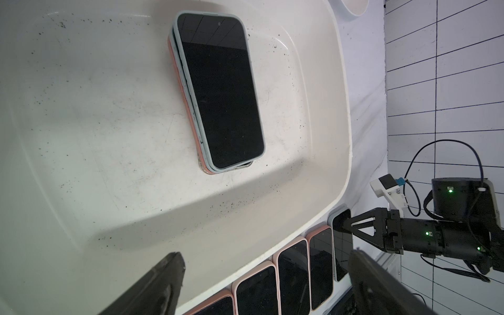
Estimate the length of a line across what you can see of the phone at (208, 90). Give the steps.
Actual span ≈ 8.1 cm
Edge pixels: (183, 96), (253, 80)
Span in pixels = sqrt((253 - 183)^2 + (96 - 80)^2) = 72 px
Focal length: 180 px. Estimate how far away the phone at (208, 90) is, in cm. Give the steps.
Distance = focal length * actual span / span in pixels = 180 * 8.1 / 72 = 20.2 cm
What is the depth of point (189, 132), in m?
0.214
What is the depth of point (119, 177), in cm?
17.9
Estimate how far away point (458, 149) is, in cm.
47.2
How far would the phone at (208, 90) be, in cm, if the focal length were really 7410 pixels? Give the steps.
Distance = focal length * actual span / span in pixels = 7410 * 8.1 / 72 = 833.6 cm
